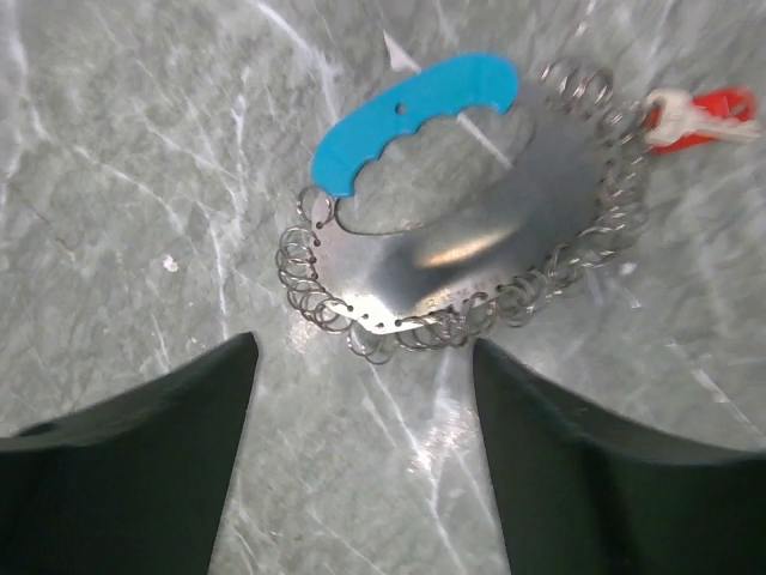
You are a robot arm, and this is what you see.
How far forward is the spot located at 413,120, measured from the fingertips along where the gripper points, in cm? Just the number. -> 14.4
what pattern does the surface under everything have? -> It's grey with whitish, marble-like veins.
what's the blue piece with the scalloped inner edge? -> It looks like the grip of a hand tool with a curved metal plate.
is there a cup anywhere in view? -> No, no cup in view.
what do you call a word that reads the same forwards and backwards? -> It's called a palindrome.
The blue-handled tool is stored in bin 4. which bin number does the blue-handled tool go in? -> Bin 4.
